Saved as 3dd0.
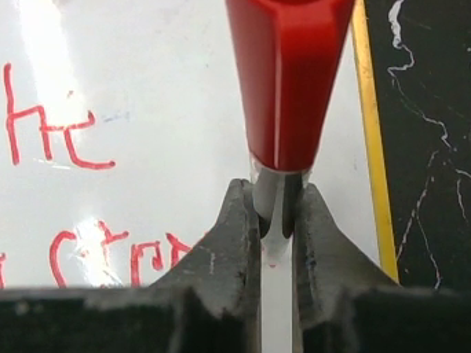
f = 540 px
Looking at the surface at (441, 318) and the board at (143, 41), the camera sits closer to the surface at (441, 318).
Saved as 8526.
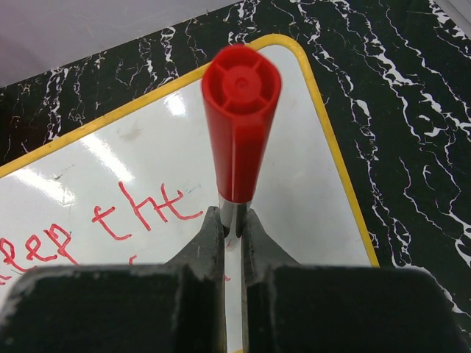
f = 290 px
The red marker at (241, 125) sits 52 millimetres from the camera.
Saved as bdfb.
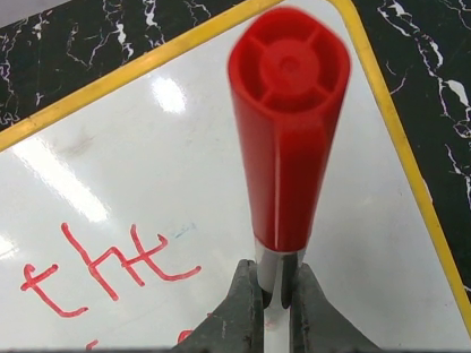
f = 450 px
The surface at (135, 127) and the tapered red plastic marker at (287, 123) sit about 130 millimetres from each other.
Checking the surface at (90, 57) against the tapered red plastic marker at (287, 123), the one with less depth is the tapered red plastic marker at (287, 123).
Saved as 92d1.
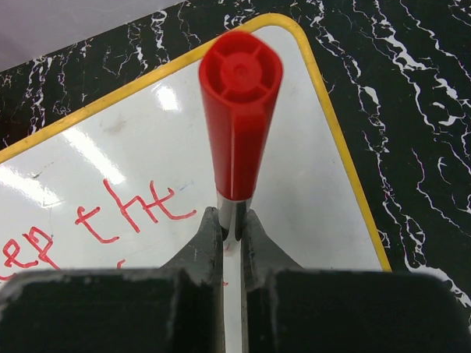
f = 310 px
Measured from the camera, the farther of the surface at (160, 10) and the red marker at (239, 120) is the surface at (160, 10).
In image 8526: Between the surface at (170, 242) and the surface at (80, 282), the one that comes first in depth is the surface at (80, 282).
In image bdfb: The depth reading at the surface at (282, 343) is 195 millimetres.
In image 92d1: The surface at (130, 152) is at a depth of 174 millimetres.
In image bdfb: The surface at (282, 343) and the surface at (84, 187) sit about 108 millimetres from each other.
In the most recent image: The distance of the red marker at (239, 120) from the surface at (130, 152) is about 136 millimetres.
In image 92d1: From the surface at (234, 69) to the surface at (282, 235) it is 165 millimetres.
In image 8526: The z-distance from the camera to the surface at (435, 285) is 33 millimetres.
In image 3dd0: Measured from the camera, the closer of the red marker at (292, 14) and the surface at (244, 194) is the red marker at (292, 14).
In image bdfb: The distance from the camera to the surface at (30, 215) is 180 millimetres.
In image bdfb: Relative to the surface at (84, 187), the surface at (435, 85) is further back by 151 millimetres.
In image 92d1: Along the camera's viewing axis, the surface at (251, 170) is 70 millimetres out.
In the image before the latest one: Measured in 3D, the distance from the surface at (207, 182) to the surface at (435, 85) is 233 millimetres.
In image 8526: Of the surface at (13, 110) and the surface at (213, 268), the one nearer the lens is the surface at (213, 268).
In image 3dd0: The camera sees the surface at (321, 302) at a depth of 74 millimetres.
